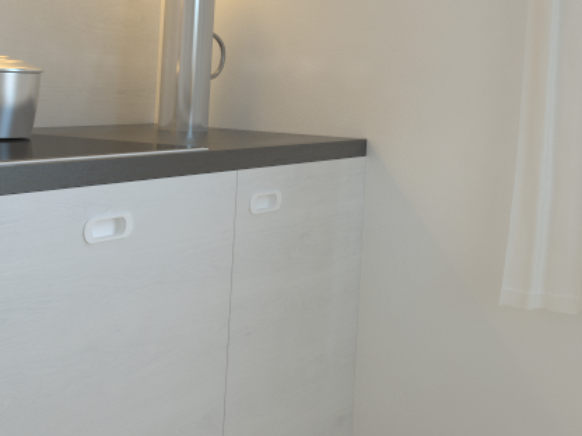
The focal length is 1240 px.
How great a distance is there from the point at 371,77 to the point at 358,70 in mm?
36

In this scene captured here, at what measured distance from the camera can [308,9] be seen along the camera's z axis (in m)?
2.97

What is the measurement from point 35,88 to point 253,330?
2.09 ft

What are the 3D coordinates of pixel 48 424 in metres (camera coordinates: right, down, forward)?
(-0.36, 0.30, 1.99)

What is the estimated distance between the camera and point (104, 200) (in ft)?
6.70

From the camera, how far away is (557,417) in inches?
109

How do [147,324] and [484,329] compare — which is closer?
[147,324]

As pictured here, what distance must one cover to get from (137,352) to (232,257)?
325 mm

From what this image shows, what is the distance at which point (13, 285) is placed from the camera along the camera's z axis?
1876 mm

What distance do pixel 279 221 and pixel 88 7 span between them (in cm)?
74

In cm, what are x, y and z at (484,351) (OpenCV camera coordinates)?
(44, 30, 284)

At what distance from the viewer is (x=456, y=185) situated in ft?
9.31

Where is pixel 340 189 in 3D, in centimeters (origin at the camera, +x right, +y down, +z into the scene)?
(11, -6, 283)

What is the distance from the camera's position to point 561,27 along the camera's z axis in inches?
103

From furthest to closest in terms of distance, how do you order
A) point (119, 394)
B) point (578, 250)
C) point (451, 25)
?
1. point (451, 25)
2. point (578, 250)
3. point (119, 394)

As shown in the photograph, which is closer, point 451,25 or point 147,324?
point 147,324

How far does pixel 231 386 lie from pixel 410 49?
0.89m

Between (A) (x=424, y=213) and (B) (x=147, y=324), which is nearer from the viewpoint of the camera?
(B) (x=147, y=324)

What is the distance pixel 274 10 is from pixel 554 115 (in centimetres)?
77

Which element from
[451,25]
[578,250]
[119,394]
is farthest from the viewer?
[451,25]

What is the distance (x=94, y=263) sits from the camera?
6.70ft

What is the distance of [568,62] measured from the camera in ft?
8.61

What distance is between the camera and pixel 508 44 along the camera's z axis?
2.75m
